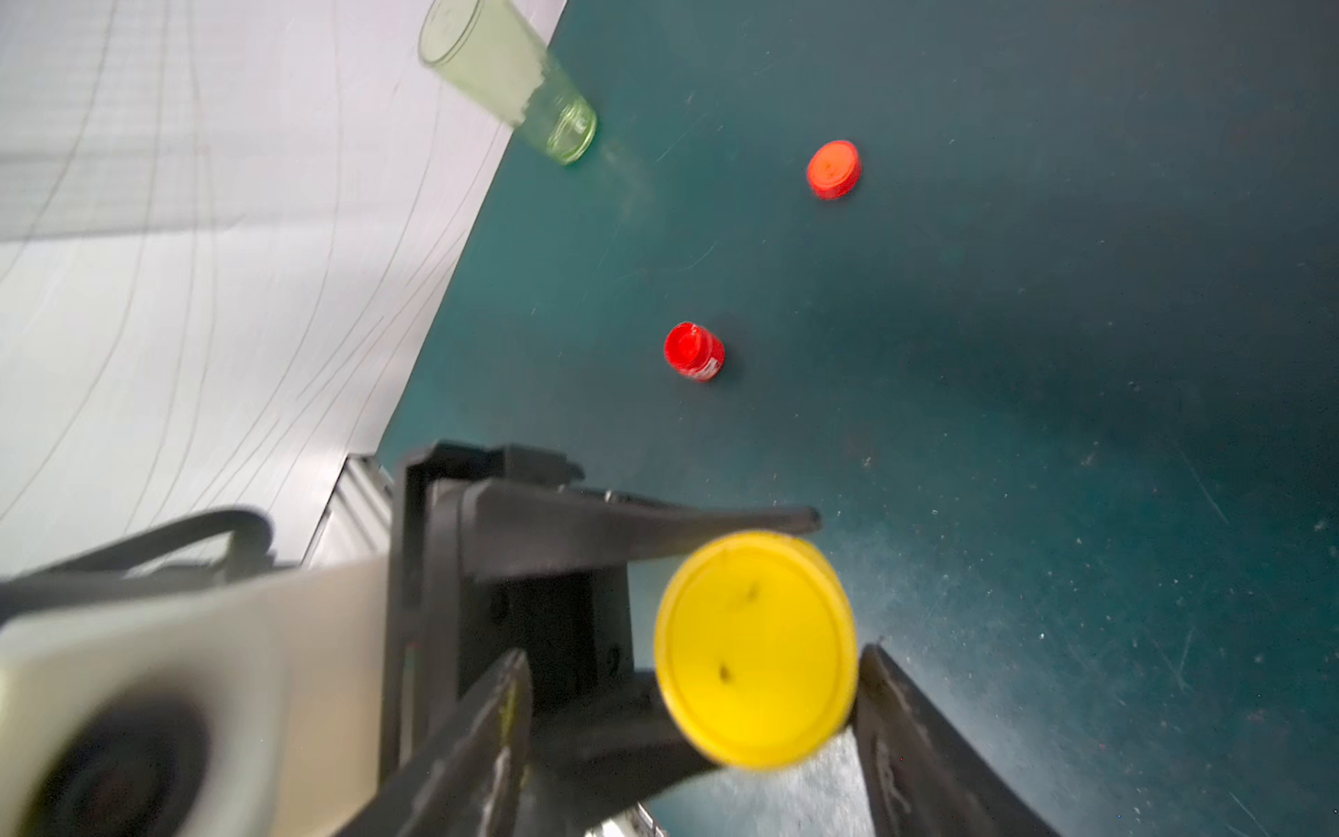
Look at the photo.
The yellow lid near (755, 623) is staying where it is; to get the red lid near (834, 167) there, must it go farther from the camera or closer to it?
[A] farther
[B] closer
[B] closer
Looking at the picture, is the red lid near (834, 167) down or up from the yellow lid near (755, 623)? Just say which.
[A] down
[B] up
[B] up
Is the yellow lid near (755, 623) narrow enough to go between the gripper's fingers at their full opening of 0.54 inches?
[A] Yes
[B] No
[B] No
